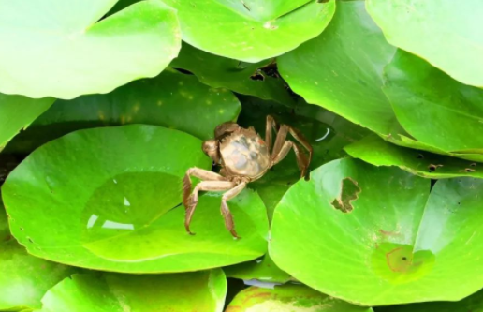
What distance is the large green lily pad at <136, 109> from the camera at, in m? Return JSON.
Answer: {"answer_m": 0.652}
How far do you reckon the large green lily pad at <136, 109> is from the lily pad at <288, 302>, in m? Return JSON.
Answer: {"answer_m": 0.186}
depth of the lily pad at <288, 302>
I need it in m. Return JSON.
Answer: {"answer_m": 0.568}
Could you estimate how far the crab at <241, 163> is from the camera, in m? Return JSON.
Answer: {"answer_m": 0.646}
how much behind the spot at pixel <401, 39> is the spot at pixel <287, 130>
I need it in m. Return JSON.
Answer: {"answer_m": 0.109}
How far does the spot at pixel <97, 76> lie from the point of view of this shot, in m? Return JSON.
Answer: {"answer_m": 0.549}
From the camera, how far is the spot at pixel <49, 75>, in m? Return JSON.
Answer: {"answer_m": 0.543}
